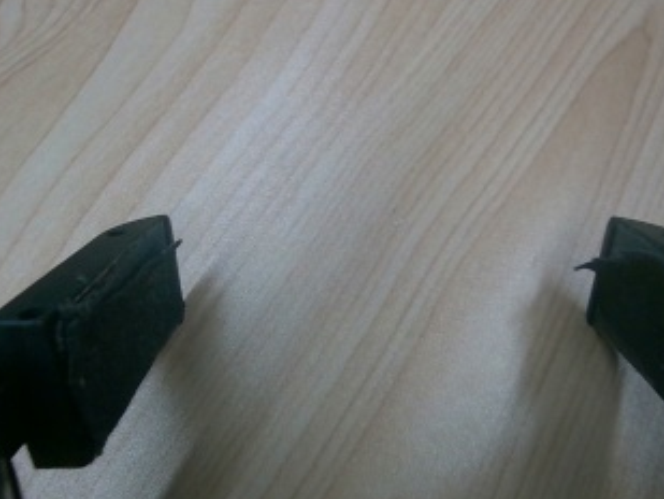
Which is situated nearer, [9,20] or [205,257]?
[205,257]

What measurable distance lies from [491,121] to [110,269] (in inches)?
3.67

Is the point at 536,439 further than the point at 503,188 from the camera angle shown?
No

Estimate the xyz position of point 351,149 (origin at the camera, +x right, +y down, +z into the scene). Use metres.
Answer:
(0.005, -0.024, 0.114)

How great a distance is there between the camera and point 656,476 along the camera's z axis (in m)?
0.083

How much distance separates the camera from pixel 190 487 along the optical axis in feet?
0.283

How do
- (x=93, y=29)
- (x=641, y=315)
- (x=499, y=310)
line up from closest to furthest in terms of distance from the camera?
(x=641, y=315), (x=499, y=310), (x=93, y=29)

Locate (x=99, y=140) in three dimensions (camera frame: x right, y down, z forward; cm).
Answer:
(-5.7, -2.7, 11.8)

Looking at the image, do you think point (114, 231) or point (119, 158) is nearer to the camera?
point (114, 231)

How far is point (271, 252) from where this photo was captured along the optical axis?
0.341ft

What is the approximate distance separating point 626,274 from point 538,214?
3.0cm

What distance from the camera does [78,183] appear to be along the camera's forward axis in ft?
0.371

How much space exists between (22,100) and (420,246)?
10.9cm

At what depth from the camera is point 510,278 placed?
3.92 inches

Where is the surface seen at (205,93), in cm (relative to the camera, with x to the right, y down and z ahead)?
(-3.3, -4.1, 12.3)

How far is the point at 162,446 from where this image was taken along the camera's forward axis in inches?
3.51

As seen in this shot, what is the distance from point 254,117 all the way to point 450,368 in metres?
0.077

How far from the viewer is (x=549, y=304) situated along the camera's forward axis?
9.7 cm

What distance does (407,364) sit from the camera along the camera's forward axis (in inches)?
3.67

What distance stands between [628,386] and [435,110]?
0.076 meters

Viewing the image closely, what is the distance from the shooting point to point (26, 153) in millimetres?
117

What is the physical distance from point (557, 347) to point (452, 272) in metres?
0.026

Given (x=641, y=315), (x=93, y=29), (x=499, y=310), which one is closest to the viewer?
(x=641, y=315)
